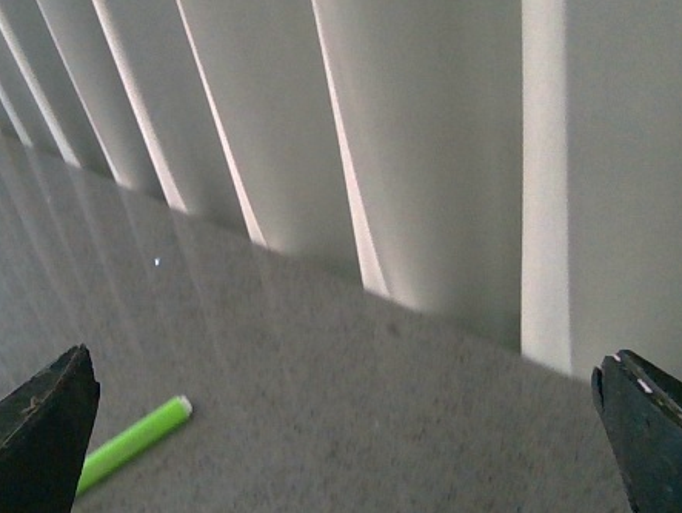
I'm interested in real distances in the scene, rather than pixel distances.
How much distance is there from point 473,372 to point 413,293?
87mm

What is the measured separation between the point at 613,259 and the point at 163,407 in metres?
0.292

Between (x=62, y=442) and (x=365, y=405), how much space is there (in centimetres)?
33.5

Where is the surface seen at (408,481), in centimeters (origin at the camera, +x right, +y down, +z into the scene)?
(3.7, 12.6, 35.5)

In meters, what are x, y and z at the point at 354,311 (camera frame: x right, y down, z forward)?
(0.010, 0.043, 0.490)

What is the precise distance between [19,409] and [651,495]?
0.088m

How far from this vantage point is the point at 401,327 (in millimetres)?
468

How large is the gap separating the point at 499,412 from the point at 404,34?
235 millimetres

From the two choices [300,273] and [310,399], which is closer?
[310,399]

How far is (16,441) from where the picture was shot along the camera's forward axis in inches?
2.87

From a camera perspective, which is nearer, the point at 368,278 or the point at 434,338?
the point at 434,338

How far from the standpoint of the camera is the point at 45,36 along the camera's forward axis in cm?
74.3

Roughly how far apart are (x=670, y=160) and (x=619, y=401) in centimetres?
24.9

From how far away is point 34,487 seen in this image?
78 mm

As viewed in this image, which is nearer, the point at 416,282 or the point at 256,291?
the point at 416,282

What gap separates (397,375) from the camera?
42.7 centimetres

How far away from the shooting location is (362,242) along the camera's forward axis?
49.2 centimetres

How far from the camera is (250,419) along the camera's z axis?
0.411m

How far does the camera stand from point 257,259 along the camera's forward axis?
22.44 inches

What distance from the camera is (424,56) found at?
37.3 cm

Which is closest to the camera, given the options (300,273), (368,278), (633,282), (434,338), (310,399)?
(633,282)

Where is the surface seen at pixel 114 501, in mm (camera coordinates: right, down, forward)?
(-139, 150, 370)

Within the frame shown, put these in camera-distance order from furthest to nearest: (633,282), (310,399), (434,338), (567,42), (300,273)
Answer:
(300,273) > (434,338) > (310,399) > (633,282) > (567,42)
